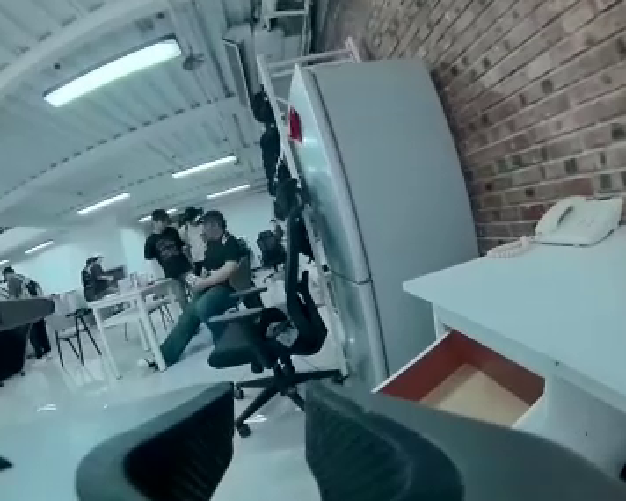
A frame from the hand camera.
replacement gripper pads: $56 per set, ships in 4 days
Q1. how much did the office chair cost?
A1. can't tell from the photo

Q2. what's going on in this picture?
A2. it's a tilted view of a bright indoor workspace with people gathered around a table, an office chair, a tall fridge and a white desk by a brick wall.

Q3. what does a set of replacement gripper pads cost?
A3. a set costs $56.

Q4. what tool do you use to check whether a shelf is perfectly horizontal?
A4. a spirit level

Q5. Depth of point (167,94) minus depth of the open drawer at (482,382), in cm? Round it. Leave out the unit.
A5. 195

